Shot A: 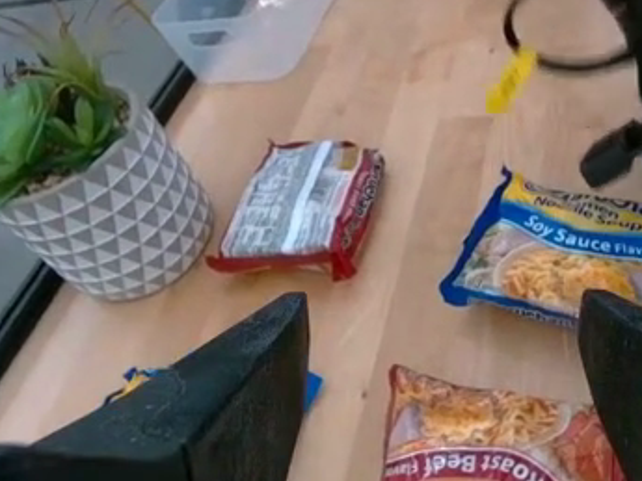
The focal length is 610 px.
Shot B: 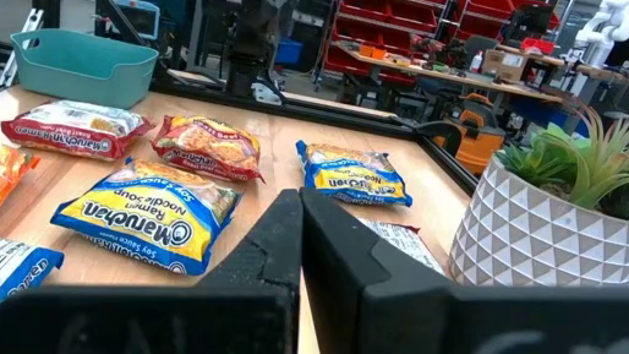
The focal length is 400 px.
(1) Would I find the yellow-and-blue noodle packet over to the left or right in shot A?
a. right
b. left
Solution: a. right
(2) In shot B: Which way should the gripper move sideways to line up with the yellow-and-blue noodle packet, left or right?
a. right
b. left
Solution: b. left
